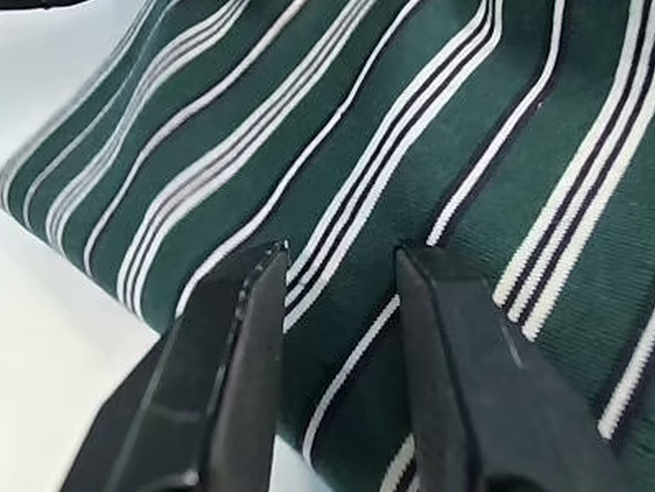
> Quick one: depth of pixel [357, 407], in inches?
around 4 inches
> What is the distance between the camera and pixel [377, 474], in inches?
around 4 inches
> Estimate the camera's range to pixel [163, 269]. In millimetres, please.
around 133 millimetres
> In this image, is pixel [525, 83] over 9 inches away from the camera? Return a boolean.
false
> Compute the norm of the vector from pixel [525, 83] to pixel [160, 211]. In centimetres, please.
around 10 centimetres
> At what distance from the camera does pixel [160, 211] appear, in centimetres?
around 14 centimetres
